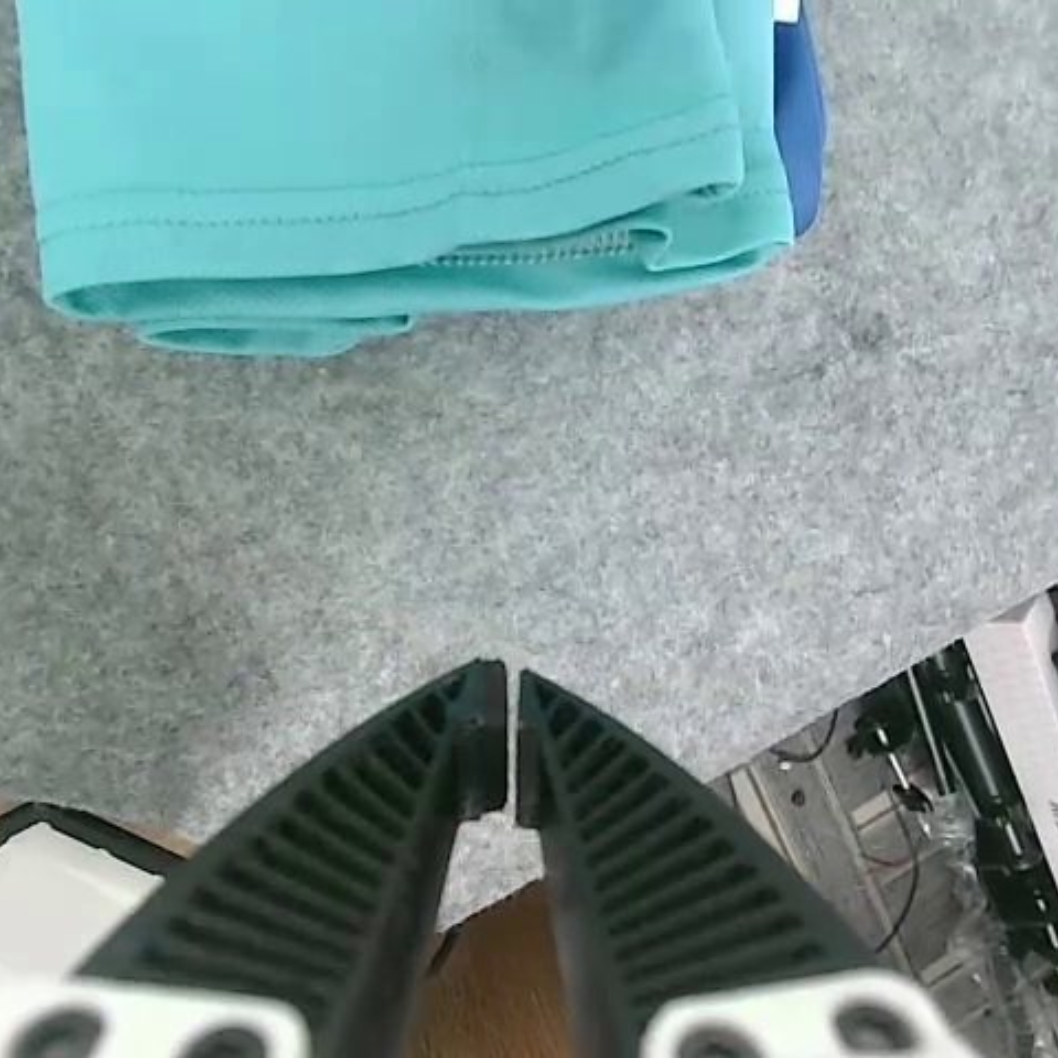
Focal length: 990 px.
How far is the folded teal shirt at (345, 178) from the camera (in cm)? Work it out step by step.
Real size ≈ 16.3 cm
Edges: (31, 178), (821, 178)
Apparent size = 821 - 31 = 790 px
Depth = focal length × real size / apparent size = 990 × 16.3 / 790 = 20.4 cm
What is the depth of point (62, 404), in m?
0.240
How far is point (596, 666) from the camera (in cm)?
28.9
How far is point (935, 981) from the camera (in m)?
1.331
